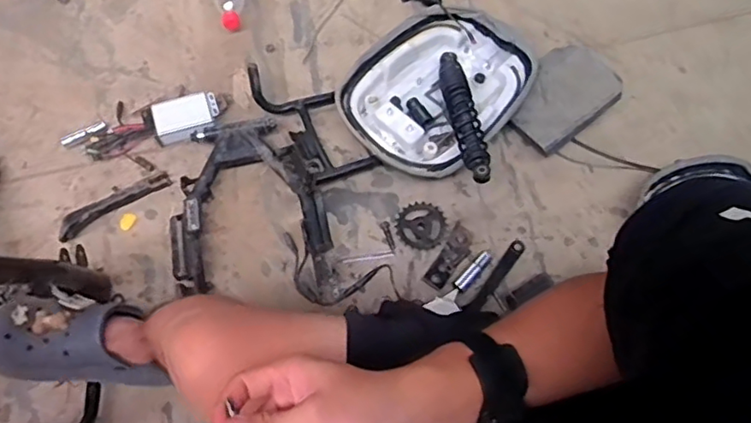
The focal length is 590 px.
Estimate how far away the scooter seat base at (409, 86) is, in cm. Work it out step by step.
Opposite edges: (372, 155), (504, 23)
True size: about 33.6 cm
Apparent size = sqrt((504 - 372)^2 + (155 - 23)^2) = 187 px
Depth = focal length * true size / apparent size = 590 * 33.6 / 187 = 106.0 cm
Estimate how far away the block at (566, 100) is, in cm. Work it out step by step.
Opposite edges: (517, 131), (603, 59)
True size: about 19.5 cm
Apparent size = sqrt((603 - 517)^2 + (131 - 59)^2) = 112 px
Depth = focal length * true size / apparent size = 590 * 19.5 / 112 = 102.7 cm
